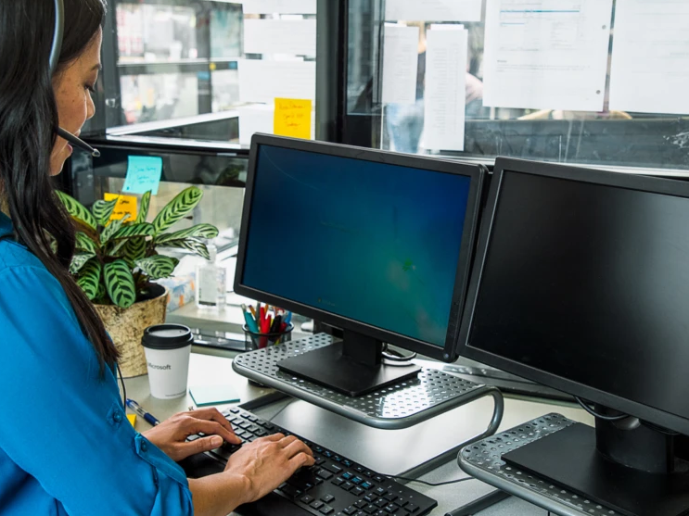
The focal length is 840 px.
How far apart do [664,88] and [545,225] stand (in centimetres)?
52

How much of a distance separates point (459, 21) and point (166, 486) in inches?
41.8

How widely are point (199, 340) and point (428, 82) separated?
0.75m

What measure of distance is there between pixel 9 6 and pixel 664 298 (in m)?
0.82

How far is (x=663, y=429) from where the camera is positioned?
1.07 meters

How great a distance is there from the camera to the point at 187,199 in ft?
5.76

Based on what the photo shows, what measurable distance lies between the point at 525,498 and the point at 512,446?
0.40 ft

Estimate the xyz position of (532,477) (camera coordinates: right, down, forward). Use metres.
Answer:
(0.26, 0.30, 1.14)

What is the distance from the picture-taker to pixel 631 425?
1.13 m

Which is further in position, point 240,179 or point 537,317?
point 240,179

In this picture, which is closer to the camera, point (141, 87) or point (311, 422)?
point (311, 422)

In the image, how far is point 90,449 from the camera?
87 cm

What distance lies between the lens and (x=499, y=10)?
1.59m

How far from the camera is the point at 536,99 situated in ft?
5.22

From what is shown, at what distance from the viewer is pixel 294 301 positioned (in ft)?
4.85

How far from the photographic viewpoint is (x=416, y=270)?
1310 mm

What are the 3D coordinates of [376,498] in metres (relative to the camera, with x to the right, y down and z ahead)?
(0.04, 0.34, 1.18)

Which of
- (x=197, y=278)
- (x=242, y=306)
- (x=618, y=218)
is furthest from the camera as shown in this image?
(x=197, y=278)

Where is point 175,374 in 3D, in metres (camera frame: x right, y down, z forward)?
(-0.32, 0.22, 1.57)

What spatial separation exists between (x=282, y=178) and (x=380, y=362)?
1.20 feet

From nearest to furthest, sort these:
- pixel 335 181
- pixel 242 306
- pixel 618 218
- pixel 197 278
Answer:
1. pixel 618 218
2. pixel 335 181
3. pixel 242 306
4. pixel 197 278

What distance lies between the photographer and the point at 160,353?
61.3 inches
